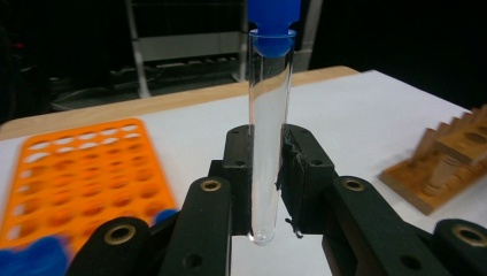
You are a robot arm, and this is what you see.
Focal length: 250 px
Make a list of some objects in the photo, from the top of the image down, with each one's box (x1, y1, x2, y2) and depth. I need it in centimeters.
1. blue cap: [248, 0, 301, 57], 7.3 cm
2. wooden test tube rack: [379, 105, 487, 215], 25.8 cm
3. orange plastic rack: [0, 118, 176, 253], 22.6 cm

